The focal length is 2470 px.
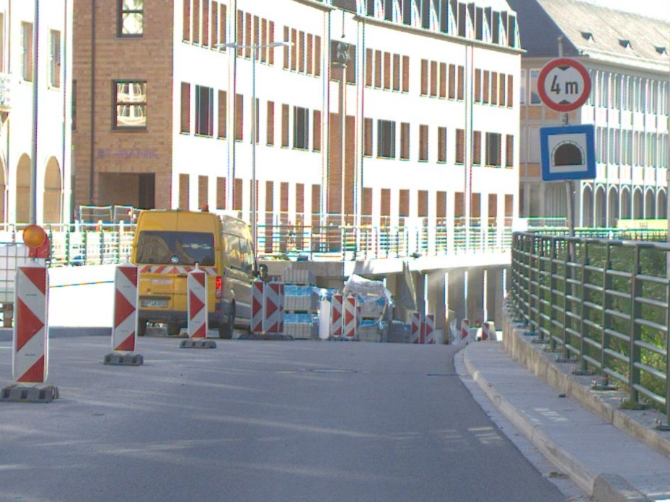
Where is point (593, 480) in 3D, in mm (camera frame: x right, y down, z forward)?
(1596, 1409, 15273)

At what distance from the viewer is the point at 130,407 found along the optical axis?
20.7 m

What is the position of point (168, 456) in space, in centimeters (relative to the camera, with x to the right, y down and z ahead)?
(-111, 136, 1648)

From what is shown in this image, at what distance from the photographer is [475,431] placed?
19292 millimetres

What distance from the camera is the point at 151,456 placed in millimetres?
16404

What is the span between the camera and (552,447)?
1815 centimetres

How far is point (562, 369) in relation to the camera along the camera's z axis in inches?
1016

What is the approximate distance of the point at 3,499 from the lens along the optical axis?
44.6 ft

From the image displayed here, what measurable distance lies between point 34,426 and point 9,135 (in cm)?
6154

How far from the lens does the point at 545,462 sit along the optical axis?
1678cm

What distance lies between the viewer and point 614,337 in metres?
23.4

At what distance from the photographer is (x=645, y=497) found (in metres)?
13.4

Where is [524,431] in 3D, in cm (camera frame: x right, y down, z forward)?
(149, 141, 1939)
